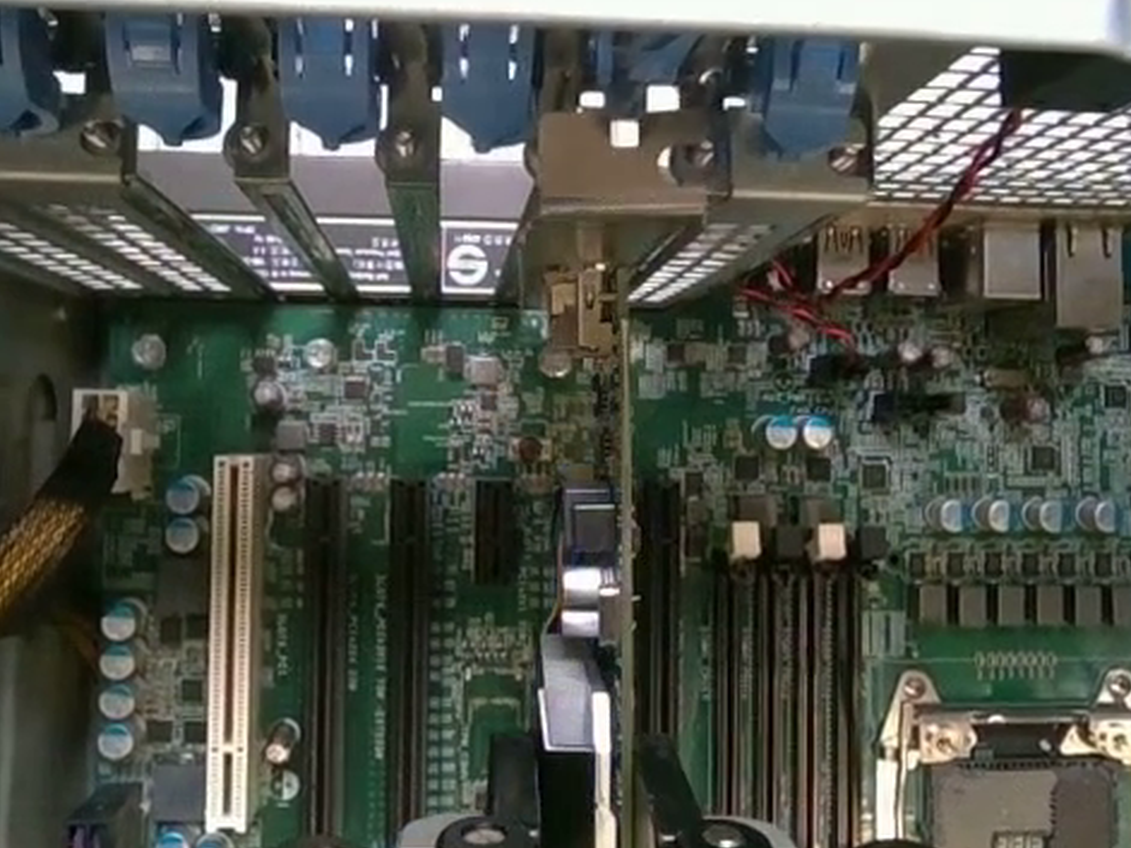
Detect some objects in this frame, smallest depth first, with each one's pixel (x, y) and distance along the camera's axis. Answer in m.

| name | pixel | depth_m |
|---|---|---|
| blue plastic clip | [164, 78] | 0.114 |
| blue plastic clip | [488, 68] | 0.114 |
| blue plastic clip | [330, 87] | 0.115 |
| blue plastic clip | [803, 90] | 0.118 |
| blue plastic clip | [625, 63] | 0.122 |
| white PCI slot | [238, 479] | 0.220 |
| black PCIe slot | [325, 510] | 0.229 |
| red wire | [784, 299] | 0.234 |
| black PCIe slot | [409, 580] | 0.234 |
| black PCIe slot | [659, 560] | 0.235 |
| black memory slot | [726, 741] | 0.236 |

